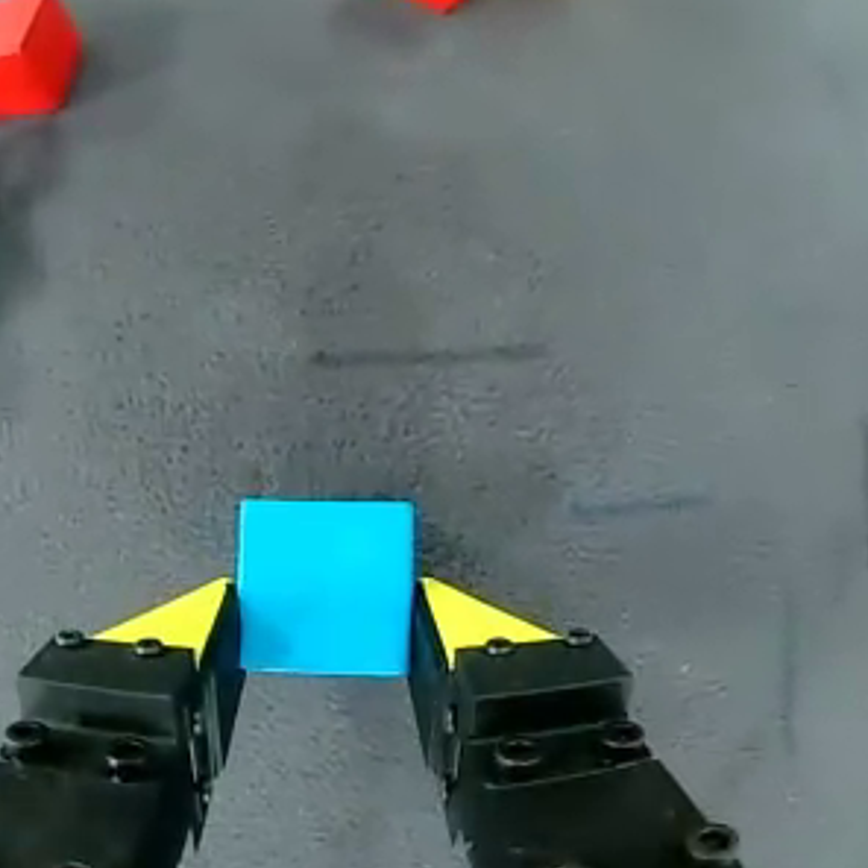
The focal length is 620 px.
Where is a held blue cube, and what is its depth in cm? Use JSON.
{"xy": [324, 576], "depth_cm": 9.6}
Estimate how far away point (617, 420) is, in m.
0.131
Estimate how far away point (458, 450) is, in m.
0.132
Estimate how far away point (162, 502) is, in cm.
13.2
